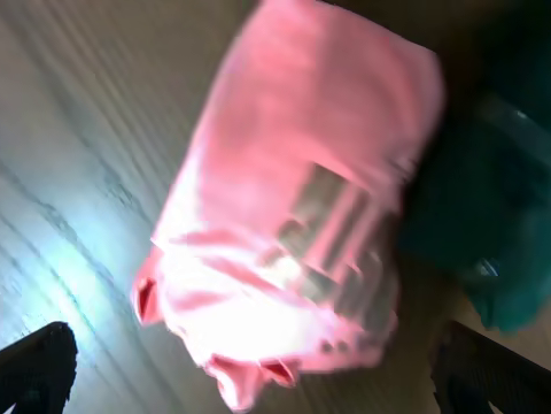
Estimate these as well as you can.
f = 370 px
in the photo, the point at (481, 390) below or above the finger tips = below
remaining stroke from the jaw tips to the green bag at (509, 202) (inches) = 4.4
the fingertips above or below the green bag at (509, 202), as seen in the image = below
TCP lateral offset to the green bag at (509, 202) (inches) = right by 5.7
